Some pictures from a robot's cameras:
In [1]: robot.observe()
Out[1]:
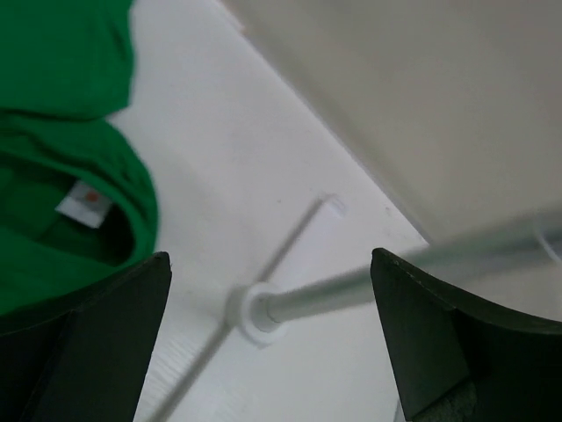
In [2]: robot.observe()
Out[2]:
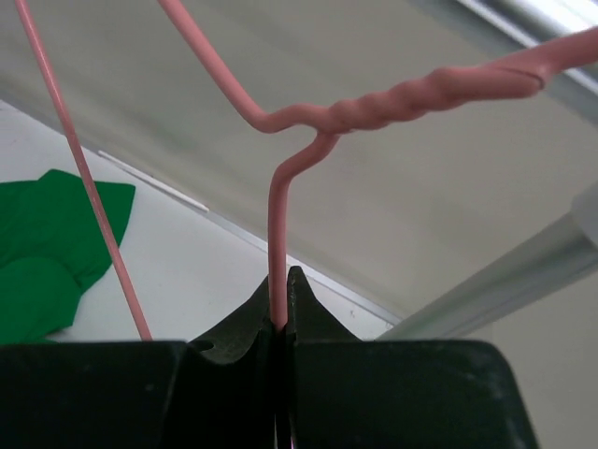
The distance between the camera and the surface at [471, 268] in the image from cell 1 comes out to 6.4 inches.
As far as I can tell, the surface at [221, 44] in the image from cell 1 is 17.7 inches from the camera.
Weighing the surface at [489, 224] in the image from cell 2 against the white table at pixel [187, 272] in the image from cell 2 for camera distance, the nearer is the surface at [489, 224] in the image from cell 2.
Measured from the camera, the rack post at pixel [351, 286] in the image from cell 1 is 8.7 inches away.
